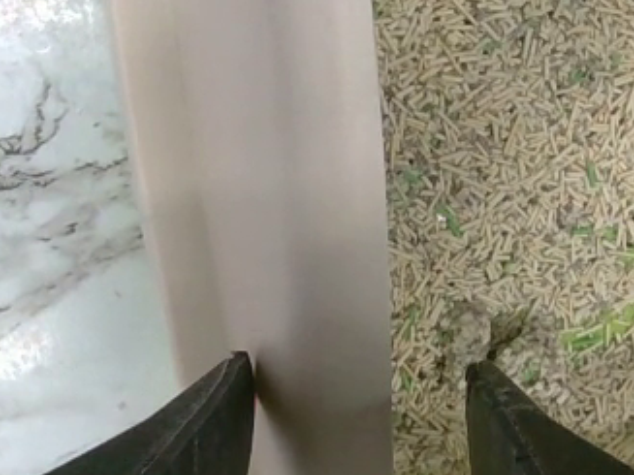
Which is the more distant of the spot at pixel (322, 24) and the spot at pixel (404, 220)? The spot at pixel (404, 220)
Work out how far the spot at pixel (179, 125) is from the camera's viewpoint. About 0.161 m
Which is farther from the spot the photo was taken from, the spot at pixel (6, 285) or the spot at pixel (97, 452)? The spot at pixel (6, 285)
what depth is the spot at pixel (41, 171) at About 0.237 m
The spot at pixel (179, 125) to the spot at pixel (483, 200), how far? About 0.131 m
